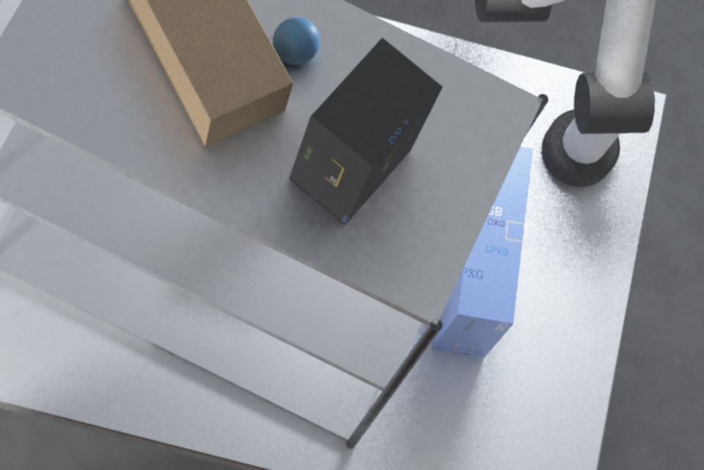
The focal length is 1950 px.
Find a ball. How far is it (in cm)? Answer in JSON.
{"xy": [296, 40], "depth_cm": 174.5}
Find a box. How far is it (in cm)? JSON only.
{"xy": [364, 131], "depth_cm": 160.2}
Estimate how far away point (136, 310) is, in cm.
222.8
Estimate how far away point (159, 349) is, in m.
2.231
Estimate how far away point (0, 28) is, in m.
2.320
